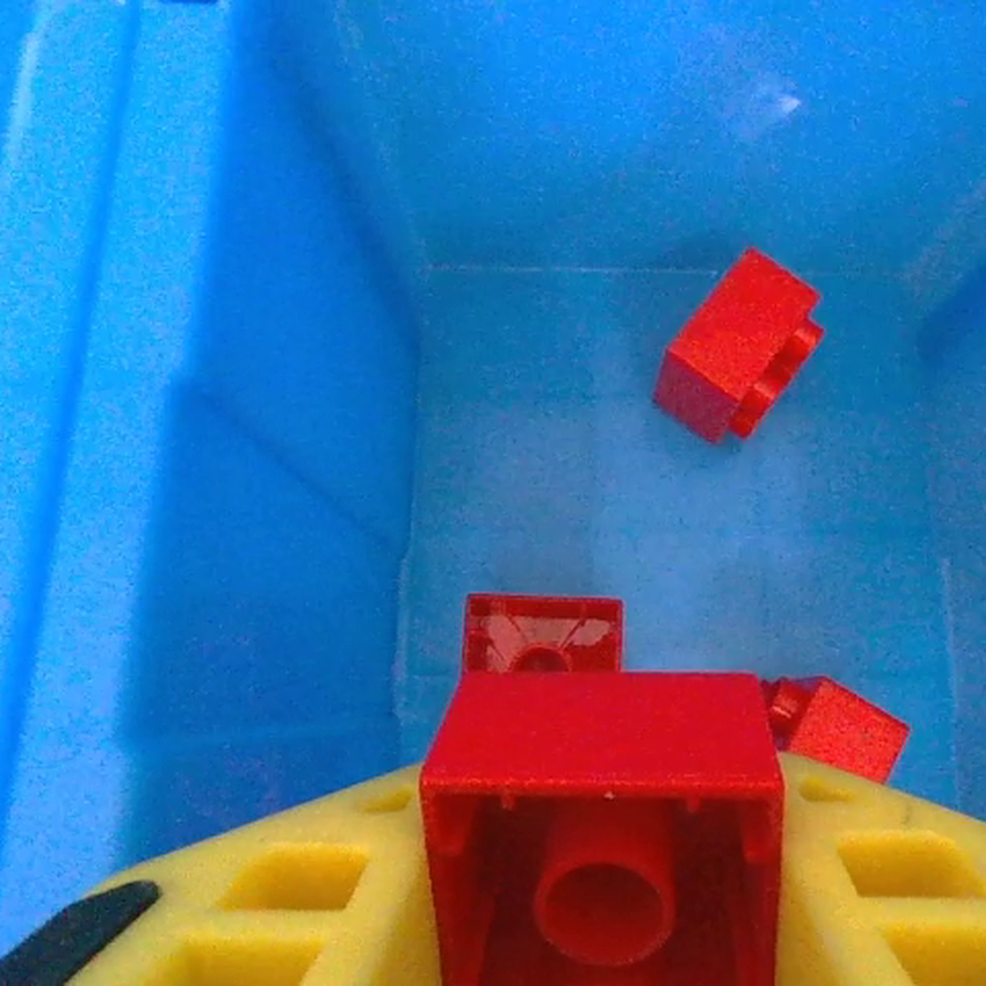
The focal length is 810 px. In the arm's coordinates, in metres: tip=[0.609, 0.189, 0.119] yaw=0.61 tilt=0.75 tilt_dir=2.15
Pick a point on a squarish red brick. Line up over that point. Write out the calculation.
Squarish red brick: at (598, 765)
Going straight down, the gripper lands at: (605, 797)
Gap right in the image ≈ -0.001 m
Gap up in the image ≈ 0.004 m
Image right, in the arm's axes = (cos(yaw), sin(yaw)) = (cos(0.61), sin(0.61)) = (0.820, 0.573)
Image up, in the arm's axes = (-sin(yaw), cos(yaw)) = (-0.573, 0.820)
Move = gap right × image right + gap up × image up = -0.001 × (0.820, 0.573) + 0.004 × (-0.573, 0.820) = (-0.003, 0.003) m
Target = tip + move = (0.609, 0.189) + (-0.003, 0.003) = (0.606, 0.192) m
Length of the move = √((-0.003)² + 0.003²) = 0.004 m
Lined up before the move (within 0.02 m)? 0.004 < 0.02, so yes
